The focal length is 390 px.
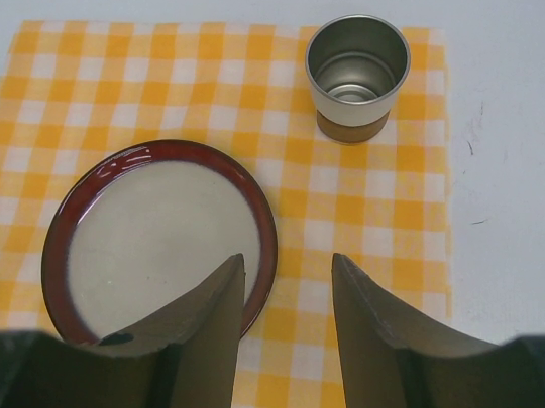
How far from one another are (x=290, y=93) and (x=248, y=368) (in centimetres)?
25.0

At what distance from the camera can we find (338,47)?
32.9 centimetres

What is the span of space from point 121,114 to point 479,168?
342 millimetres

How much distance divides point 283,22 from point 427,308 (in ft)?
1.018

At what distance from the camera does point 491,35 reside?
0.374 metres

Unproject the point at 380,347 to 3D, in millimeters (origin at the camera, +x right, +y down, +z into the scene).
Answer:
(19, 26, 69)

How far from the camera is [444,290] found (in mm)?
310

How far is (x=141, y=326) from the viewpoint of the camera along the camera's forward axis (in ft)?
0.265

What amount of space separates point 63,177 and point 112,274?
11.4 cm

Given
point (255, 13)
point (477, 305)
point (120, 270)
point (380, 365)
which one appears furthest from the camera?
point (255, 13)

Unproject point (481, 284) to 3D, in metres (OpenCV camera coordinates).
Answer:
(0.171, 0.066, 0.309)

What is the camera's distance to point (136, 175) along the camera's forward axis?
367 millimetres

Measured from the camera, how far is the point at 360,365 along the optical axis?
0.087m

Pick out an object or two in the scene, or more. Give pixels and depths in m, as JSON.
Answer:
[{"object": "upright metal cup", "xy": [357, 72], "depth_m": 0.353}, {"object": "red-rimmed plate", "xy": [158, 238], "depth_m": 0.349}]

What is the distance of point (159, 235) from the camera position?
0.350 m

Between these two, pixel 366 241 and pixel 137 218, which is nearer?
pixel 366 241

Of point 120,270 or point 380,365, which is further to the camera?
point 120,270

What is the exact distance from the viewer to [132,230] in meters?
0.355
